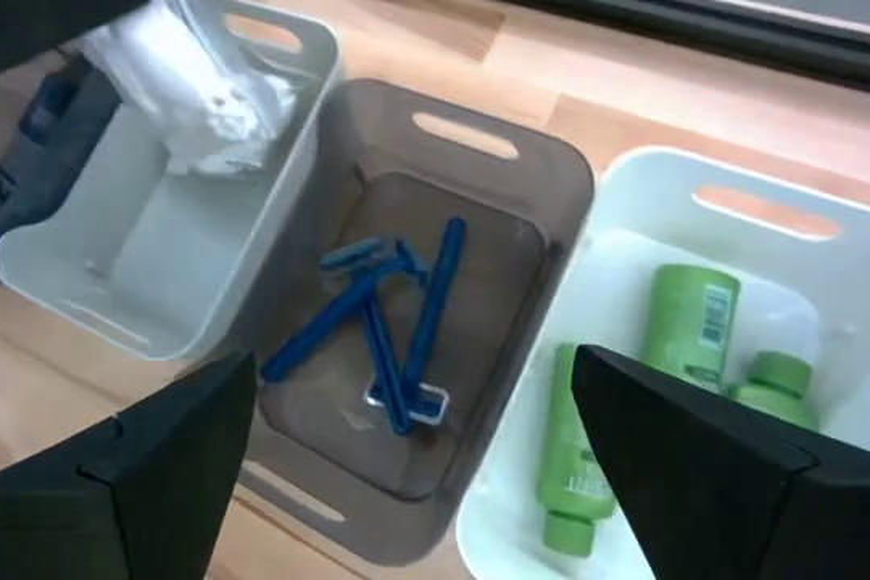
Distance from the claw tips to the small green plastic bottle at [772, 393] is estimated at 21 centimeters.
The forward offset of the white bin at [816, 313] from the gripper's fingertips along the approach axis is 15 centimeters.
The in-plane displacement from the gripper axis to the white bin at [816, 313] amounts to 21 centimeters right and 5 centimeters down.
